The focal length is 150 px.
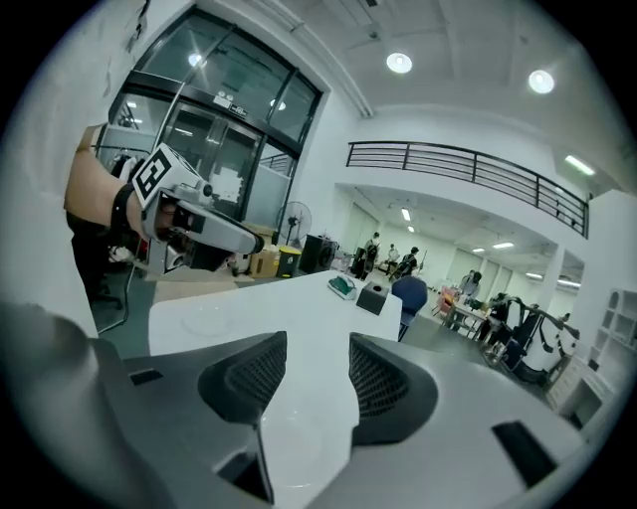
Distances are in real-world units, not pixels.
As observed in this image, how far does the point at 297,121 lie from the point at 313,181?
1486 millimetres

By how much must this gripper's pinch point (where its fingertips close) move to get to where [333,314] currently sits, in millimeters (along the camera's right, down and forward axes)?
(71, 162, 465)

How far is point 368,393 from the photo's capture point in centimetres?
6.8

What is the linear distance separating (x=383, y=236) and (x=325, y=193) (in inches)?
133.30

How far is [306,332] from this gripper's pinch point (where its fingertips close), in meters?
0.361

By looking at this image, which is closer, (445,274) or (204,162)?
(204,162)

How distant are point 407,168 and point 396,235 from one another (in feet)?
10.609

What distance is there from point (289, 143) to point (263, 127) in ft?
2.164

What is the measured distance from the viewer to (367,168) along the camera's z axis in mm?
3166

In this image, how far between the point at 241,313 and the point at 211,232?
1.200 feet

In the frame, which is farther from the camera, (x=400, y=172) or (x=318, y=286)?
(x=400, y=172)

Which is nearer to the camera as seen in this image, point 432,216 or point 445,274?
point 432,216

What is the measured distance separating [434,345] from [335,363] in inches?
97.67

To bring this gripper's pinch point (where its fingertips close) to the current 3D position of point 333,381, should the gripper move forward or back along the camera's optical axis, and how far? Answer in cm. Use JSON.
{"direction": "forward", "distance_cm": 17.6}

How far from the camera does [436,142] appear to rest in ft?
7.559

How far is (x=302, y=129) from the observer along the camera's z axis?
2858mm

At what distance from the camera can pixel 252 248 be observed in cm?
15.7

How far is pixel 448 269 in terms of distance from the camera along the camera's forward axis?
483.9 centimetres

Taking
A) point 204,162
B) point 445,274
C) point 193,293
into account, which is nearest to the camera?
point 193,293

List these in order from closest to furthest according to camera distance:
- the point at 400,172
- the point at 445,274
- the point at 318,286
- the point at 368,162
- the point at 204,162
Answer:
the point at 318,286
the point at 204,162
the point at 400,172
the point at 368,162
the point at 445,274

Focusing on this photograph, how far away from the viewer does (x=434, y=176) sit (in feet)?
7.575

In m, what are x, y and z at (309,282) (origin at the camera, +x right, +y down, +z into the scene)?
(-0.047, 0.127, 0.830)

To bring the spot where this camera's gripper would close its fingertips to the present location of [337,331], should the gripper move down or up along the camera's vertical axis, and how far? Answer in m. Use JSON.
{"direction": "down", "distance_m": 0.186}

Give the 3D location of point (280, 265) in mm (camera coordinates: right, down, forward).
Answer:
(-659, 103, 2602)

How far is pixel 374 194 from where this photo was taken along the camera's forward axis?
3.888 metres

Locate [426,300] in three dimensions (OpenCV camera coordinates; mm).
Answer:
(1245, 465, 1470)

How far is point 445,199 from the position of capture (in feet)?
7.411
